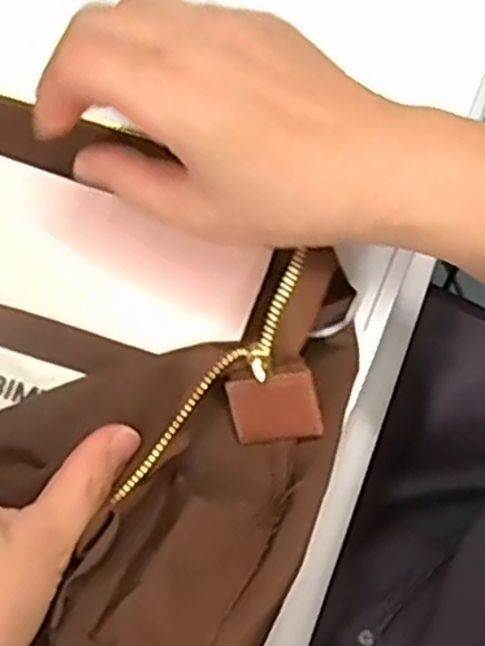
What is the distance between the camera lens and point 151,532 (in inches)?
12.32

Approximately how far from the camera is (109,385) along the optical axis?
346mm

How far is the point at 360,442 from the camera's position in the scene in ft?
1.445

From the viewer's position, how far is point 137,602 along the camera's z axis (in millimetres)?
292

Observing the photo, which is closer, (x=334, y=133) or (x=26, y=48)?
(x=334, y=133)

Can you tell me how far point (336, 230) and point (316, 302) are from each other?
0.117ft

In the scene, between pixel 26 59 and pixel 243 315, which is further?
pixel 26 59

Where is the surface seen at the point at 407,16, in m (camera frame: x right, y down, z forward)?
(0.094, -0.175, 0.469)

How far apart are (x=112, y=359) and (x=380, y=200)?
0.430 ft

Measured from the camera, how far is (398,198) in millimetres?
289

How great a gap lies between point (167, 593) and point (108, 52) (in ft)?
0.611

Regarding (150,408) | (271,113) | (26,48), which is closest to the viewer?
(271,113)

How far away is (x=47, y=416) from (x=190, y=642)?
10.9 centimetres

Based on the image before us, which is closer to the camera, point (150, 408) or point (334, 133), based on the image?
point (334, 133)

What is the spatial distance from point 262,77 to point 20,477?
178 millimetres

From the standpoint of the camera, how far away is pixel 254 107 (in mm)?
280

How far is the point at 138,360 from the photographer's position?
0.349m

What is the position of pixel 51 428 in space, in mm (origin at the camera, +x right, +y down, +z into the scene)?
(-76, 42, 339)

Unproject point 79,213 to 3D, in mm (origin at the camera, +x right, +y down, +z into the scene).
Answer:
(-70, -48, 363)

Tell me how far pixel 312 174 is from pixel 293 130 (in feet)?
0.054

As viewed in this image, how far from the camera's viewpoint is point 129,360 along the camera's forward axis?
349mm

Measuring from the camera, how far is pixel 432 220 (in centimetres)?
29.3

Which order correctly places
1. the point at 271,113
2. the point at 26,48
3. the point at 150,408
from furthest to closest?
1. the point at 26,48
2. the point at 150,408
3. the point at 271,113
